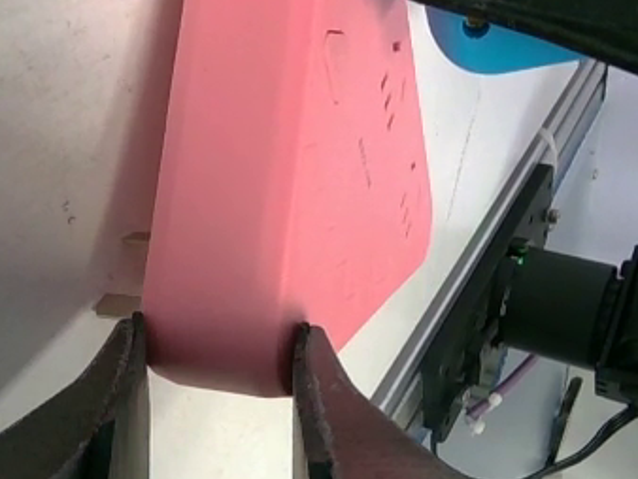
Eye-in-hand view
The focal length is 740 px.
The scene depth at the surface at [212, 327] is 14.0 cm.
The surface at [361, 138] has a depth from the camera of 17.7 cm.
The surface at [365, 272] sits deeper in the scene than the surface at [512, 25], by 3.7 cm.
The camera is separated from the surface at [89, 225] by 15.6 cm.
From the viewpoint of this photo, the surface at [123, 231] is 16.6 cm away.
The straight-line distance between the surface at [212, 327] and the surface at [361, 138] is 6.3 cm.
